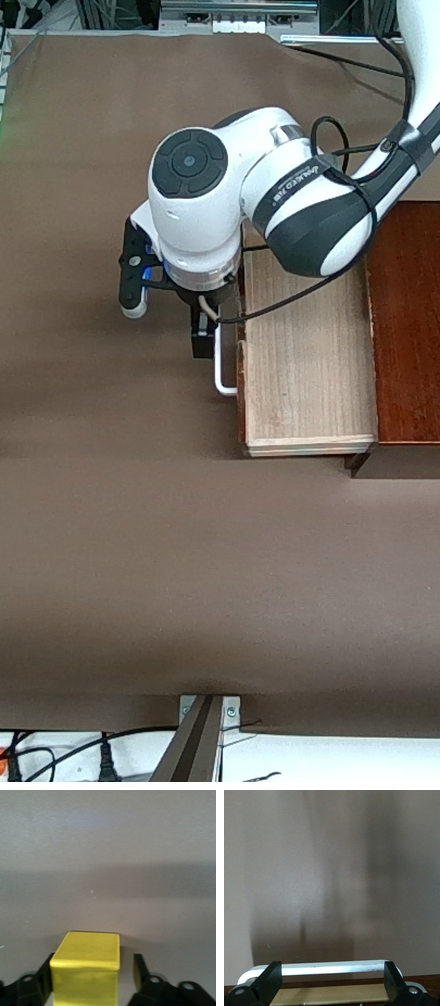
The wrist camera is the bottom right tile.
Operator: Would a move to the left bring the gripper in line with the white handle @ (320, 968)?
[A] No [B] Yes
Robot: B
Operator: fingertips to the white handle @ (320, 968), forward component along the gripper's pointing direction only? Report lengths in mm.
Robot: 9 mm
